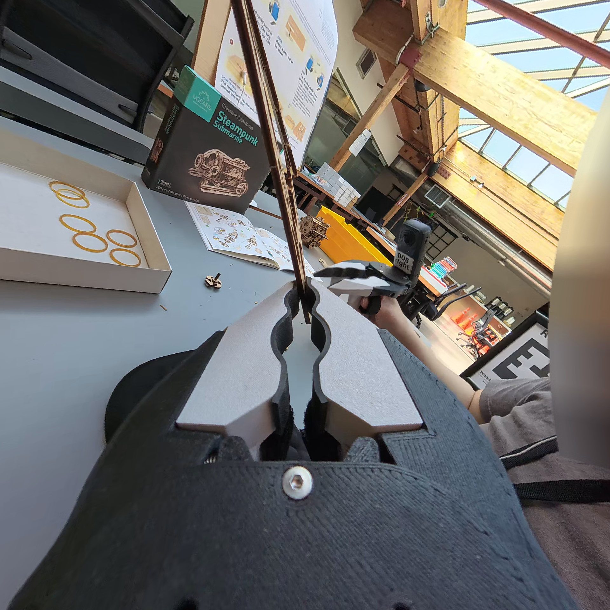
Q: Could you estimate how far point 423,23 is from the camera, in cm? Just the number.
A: 368.7
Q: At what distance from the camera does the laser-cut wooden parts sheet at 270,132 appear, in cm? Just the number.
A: 8.8
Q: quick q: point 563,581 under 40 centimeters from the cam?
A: yes
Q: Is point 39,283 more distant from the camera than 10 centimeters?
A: yes
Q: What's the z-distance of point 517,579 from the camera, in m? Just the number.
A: 0.039
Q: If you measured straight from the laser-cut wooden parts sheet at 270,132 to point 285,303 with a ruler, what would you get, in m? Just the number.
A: 0.064
